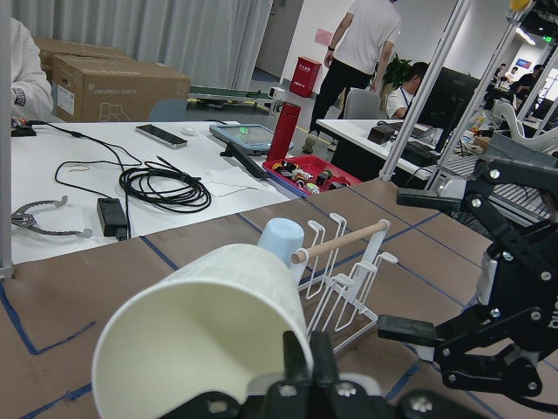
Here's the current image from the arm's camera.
Prompt: Taking 0.1 m as the threshold, is the spot at [140, 308] beyond it from the camera?
Response: yes

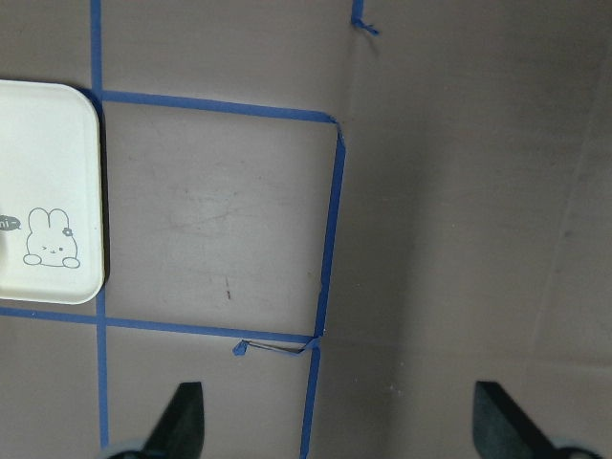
Prompt: Taking 0.3 m as the threshold, is the spot at [558, 336] beyond it from the camera?
Response: yes

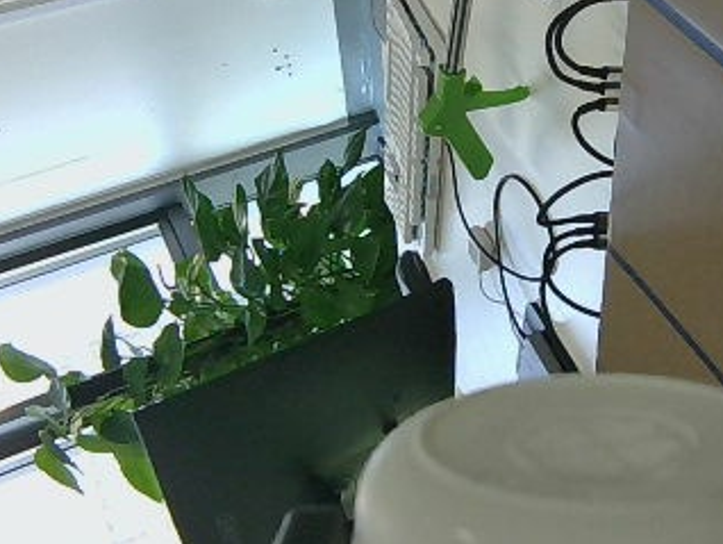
Prompt: Taking 0.078 m as the threshold, is the spot at [587, 426] beyond it from the camera?
Response: yes

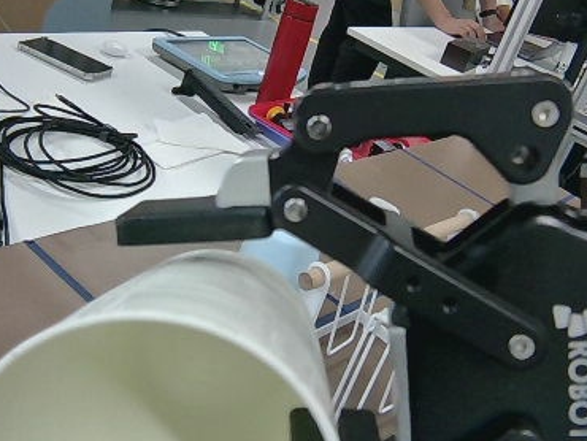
Prompt: Taking 2 m as the threshold, is the spot at [187, 115] beyond it from the camera?
Response: no

